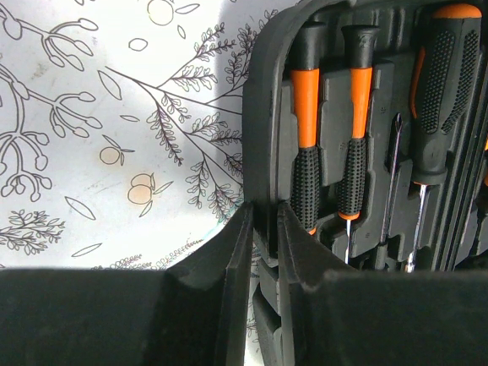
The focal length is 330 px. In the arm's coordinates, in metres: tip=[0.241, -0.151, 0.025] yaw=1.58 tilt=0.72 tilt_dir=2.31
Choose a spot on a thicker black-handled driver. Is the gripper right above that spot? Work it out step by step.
Thicker black-handled driver: pixel (447, 59)
Where the gripper would land: (246, 195)
Error right in the picture ~ 0.094 m
Error up in the picture ~ 0.062 m
Picture right, in the arm's axes = (cos(yaw), sin(yaw)) = (cos(1.58), sin(1.58)) = (-0.009, 1.000)
Picture up, in the arm's axes = (-sin(yaw), cos(yaw)) = (-1.000, -0.009)
Move = error right * picture right + error up * picture up = 0.094 * (-0.009, 1.000) + 0.062 * (-1.000, -0.009) = (-0.063, 0.093) m
New position = tip + move = (0.241, -0.151) + (-0.063, 0.093) = (0.178, -0.058) m
Distance to move = sqrt((-0.063)**2 + 0.093**2) = 0.112 m
Lined up (within 0.02 m)? 0.112 >= 0.02, so no
